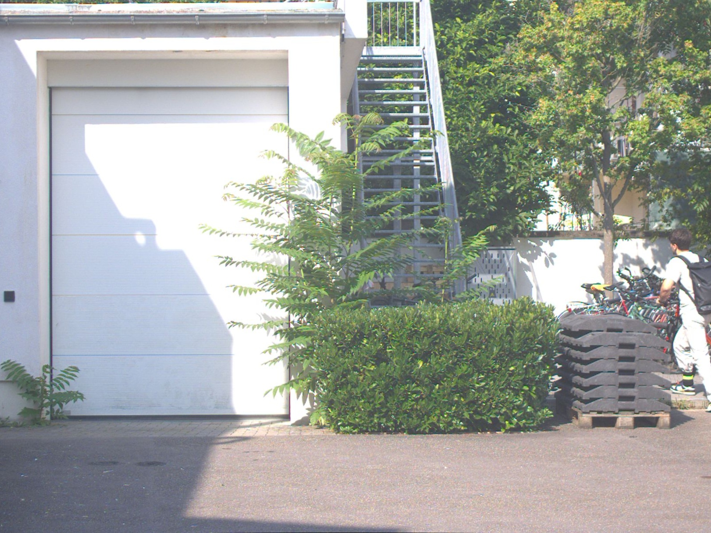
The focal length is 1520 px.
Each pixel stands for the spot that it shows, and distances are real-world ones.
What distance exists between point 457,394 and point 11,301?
4.63m

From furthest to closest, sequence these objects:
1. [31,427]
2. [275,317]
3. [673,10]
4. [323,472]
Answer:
[673,10] > [275,317] > [31,427] > [323,472]

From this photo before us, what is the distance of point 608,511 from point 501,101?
679 inches

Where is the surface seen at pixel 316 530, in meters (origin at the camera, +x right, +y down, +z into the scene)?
(-0.22, 1.47, 8.54)

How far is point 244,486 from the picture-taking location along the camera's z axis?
10.1 m

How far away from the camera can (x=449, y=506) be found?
934cm

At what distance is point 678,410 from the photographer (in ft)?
43.6

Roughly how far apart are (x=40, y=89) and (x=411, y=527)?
775cm

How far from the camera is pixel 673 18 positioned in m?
23.5

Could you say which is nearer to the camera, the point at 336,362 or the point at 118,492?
the point at 118,492

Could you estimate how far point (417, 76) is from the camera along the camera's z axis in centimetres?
2600

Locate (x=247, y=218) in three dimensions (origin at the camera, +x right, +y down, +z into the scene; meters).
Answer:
(-1.10, -0.49, 15.57)

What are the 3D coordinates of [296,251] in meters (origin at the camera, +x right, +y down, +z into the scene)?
(-0.56, -0.14, 14.44)

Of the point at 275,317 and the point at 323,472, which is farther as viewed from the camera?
the point at 275,317

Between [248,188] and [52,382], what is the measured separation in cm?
273

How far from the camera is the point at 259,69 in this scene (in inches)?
609

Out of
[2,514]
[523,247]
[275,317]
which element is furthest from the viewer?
[523,247]

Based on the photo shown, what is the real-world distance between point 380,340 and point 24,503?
14.3 feet

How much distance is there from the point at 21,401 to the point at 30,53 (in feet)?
11.1

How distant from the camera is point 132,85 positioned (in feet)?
50.7

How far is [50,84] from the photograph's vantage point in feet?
48.6

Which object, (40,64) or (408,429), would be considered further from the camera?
(40,64)

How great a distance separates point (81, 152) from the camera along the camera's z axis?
1552cm
